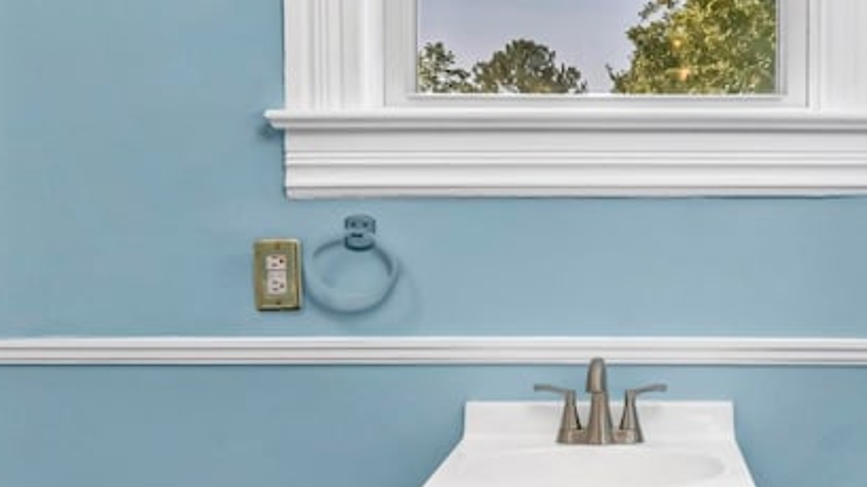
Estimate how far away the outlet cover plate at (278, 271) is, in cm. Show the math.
Endpoints: (278, 238), (278, 313)
Physical size ≈ 12.8 cm
Apparent size = 313 − 238 = 75 px
Focal length ≈ 1400 px
Depth = focal length × physical size ÷ apparent size = 1400 × 12.8 ÷ 75 = 238.9 cm
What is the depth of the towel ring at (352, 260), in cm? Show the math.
Endpoints: (353, 214), (353, 320)
Physical size ≈ 17.9 cm
Apparent size = 320 − 214 = 106 px
Depth = focal length × physical size ÷ apparent size = 1400 × 17.9 ÷ 106 = 236.4 cm
